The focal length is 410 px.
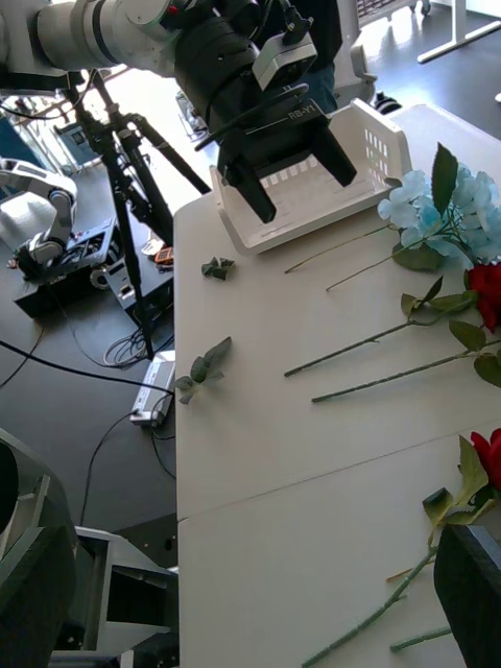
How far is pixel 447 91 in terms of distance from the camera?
256.9 centimetres

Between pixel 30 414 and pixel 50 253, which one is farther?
pixel 50 253

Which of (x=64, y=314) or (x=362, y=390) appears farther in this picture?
(x=64, y=314)

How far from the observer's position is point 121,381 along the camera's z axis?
185.7cm

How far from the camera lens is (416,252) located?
673mm

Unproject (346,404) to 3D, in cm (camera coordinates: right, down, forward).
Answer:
(13.3, 9.1, 54.4)

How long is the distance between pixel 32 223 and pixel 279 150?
3.992 meters

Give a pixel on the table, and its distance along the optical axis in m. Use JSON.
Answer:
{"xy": [270, 460], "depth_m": 0.530}

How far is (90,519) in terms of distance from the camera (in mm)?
1447

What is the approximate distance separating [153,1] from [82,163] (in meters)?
4.228

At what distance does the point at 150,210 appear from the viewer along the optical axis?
3.938ft

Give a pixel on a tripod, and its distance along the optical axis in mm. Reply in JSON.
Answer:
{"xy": [126, 177], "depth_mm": 1147}

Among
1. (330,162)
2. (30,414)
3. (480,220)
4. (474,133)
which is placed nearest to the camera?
(330,162)

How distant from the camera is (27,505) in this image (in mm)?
487

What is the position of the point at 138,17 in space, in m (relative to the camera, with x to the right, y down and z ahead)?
(-0.106, -0.315, 0.401)

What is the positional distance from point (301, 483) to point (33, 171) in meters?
2.404

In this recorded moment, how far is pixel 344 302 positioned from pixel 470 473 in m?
0.332

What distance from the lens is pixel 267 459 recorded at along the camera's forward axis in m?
0.533

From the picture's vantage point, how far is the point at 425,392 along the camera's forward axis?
513mm
